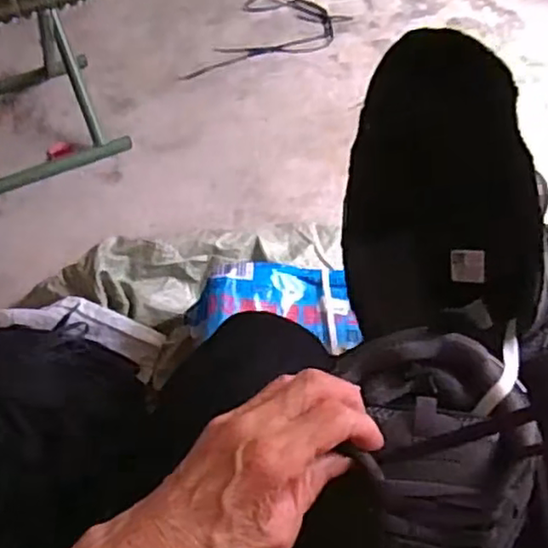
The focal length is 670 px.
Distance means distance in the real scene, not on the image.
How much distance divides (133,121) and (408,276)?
0.827m

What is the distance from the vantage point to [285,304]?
0.792 metres

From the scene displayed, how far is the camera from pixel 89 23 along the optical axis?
142.1 cm

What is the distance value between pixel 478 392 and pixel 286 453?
5.97 inches

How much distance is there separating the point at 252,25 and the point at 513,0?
1.852ft

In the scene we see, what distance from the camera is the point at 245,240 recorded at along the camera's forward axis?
95.0 cm

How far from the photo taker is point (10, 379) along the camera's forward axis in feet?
2.683

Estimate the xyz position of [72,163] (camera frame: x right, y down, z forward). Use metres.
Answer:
(-0.356, -0.192, 1.192)

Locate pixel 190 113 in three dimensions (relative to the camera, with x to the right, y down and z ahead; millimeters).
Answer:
(-155, -291, 1256)

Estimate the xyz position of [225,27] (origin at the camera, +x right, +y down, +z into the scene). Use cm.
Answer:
(-10.2, -50.1, 142.4)

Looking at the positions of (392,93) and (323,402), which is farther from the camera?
(392,93)

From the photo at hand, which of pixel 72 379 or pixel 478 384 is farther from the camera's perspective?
pixel 72 379

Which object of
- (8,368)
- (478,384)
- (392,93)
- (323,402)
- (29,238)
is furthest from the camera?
(29,238)

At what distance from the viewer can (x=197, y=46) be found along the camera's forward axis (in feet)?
4.572

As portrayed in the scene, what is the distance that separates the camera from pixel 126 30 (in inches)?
55.60

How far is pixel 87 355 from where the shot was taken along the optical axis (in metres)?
0.864

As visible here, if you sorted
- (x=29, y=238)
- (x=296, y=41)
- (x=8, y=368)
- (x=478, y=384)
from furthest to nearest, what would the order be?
(x=296, y=41), (x=29, y=238), (x=8, y=368), (x=478, y=384)

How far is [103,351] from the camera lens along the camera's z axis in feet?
2.877

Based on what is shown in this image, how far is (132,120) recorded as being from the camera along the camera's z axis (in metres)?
1.242

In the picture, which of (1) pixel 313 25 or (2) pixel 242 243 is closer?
(2) pixel 242 243

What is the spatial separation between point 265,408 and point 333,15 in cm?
126.8

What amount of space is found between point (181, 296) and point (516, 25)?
0.951 m

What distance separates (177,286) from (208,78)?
21.02 inches
